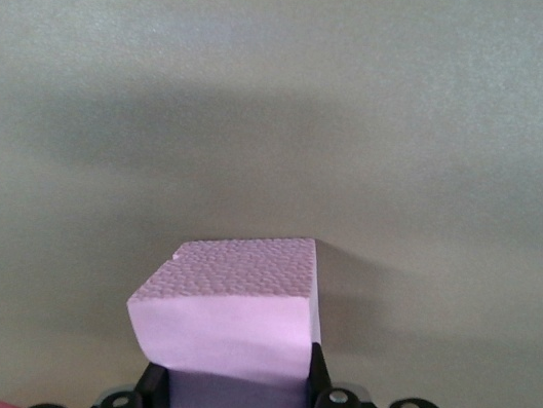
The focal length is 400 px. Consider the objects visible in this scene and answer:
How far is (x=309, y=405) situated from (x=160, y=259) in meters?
0.099

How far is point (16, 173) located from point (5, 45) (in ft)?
0.188

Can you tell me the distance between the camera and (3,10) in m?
0.172

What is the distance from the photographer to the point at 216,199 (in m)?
0.176

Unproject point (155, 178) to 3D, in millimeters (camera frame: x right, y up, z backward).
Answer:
(-52, 11, -179)

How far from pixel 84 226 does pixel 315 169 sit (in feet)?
0.376

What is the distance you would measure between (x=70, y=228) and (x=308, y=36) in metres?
0.142

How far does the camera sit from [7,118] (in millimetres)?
184

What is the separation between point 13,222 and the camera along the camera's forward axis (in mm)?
197

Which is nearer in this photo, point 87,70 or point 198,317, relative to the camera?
point 198,317

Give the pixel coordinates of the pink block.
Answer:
[228,307]

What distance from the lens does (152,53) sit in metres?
0.166

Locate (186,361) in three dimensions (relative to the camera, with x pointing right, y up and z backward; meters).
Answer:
(-0.028, -0.051, -0.126)

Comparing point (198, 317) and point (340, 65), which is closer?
point (198, 317)

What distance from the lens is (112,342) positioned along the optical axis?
205mm

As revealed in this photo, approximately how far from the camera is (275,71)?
15.9 centimetres

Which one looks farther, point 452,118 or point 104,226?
point 104,226

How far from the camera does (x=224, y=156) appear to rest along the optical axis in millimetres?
171
